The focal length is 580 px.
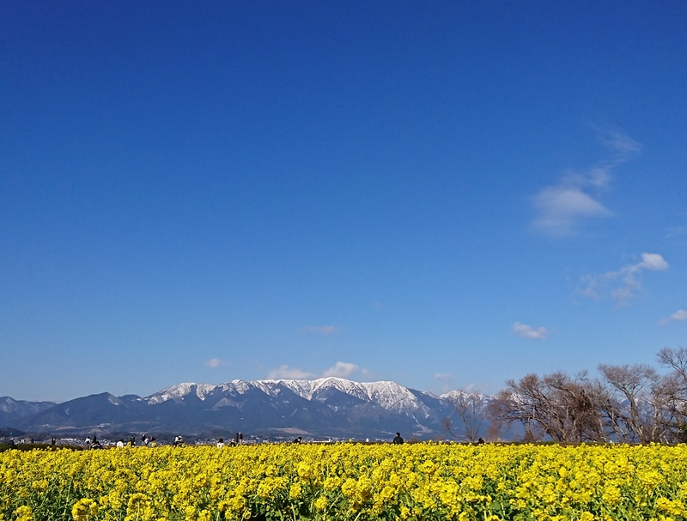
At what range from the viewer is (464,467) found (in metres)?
10.8

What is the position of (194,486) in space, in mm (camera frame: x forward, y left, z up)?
(7445, 1928, -2923)

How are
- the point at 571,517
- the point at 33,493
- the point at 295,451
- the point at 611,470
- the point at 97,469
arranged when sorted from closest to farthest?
1. the point at 571,517
2. the point at 611,470
3. the point at 33,493
4. the point at 97,469
5. the point at 295,451

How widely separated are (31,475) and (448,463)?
31.7ft

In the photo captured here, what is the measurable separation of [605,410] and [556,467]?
6217 centimetres

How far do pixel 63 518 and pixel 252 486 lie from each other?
3.52 m

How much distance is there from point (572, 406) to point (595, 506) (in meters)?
66.8

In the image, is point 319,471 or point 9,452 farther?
point 9,452

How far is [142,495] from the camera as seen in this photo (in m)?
7.30

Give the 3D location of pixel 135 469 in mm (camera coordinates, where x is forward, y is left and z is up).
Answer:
(13242, 4794, -4823)

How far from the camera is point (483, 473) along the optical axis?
11.2 meters

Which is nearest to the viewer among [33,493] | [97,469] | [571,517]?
[571,517]

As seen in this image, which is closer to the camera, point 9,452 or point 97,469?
point 97,469

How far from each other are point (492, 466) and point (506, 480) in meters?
1.64

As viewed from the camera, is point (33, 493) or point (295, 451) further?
point (295, 451)

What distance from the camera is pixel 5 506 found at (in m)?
8.94

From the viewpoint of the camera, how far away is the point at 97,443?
35469 mm

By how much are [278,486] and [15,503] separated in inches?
213

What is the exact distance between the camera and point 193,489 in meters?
7.49

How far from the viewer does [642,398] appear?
211 feet

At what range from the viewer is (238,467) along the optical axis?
11.8 metres

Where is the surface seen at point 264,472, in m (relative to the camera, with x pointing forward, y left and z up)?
(10.13, 1.38, -3.74)

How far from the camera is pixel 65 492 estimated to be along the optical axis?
1109cm
